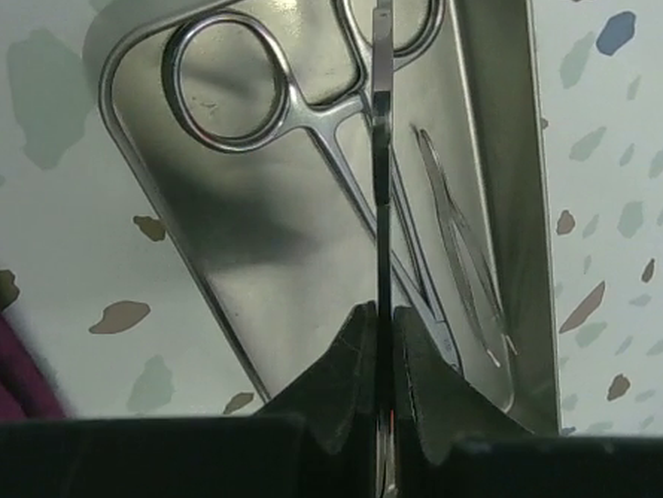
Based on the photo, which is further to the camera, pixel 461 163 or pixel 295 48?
pixel 461 163

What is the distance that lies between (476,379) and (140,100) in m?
0.158

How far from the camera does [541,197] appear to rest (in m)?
0.153

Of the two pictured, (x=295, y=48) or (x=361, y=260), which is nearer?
(x=295, y=48)

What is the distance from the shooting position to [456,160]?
0.168 meters

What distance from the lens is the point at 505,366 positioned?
22.6 centimetres

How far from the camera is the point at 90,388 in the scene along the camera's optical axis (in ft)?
0.514

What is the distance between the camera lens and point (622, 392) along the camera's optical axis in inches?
11.12

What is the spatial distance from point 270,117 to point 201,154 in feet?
0.059

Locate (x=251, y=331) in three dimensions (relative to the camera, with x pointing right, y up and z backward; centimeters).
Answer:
(-2.2, -2.3, -16.8)

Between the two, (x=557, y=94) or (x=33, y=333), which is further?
(x=557, y=94)

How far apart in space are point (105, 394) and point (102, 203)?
0.180ft

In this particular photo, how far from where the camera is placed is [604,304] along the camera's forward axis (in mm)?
238

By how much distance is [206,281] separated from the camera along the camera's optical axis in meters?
0.155

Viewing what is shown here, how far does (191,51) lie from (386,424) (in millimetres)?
85

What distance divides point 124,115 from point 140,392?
7.7 centimetres

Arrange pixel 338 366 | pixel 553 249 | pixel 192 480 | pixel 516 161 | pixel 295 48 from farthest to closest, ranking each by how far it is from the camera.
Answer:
pixel 553 249 → pixel 516 161 → pixel 295 48 → pixel 338 366 → pixel 192 480

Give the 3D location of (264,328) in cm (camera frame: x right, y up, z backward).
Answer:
(-1.9, -2.3, -17.0)

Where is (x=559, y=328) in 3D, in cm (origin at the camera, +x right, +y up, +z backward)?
(9.3, -3.3, -23.2)

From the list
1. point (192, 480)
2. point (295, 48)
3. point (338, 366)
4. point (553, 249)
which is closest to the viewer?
point (192, 480)

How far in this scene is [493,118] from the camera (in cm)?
16.0

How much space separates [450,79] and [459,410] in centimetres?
10.1

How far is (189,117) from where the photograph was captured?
0.424ft
